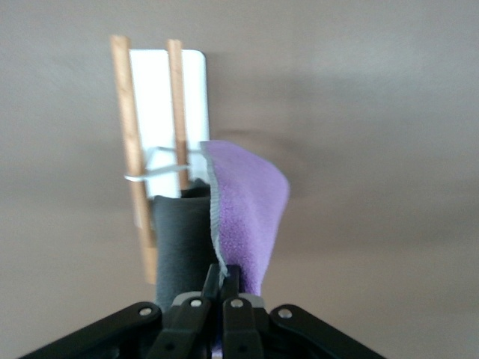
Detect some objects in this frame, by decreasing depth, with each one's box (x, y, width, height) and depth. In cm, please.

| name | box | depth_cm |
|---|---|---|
| white plastic board | [130, 50, 80, 147] | 35.8 |
| wooden stick | [167, 40, 22, 150] | 26.2 |
| wooden stick | [111, 36, 46, 247] | 23.4 |
| dark gray cloth | [152, 180, 66, 132] | 22.0 |

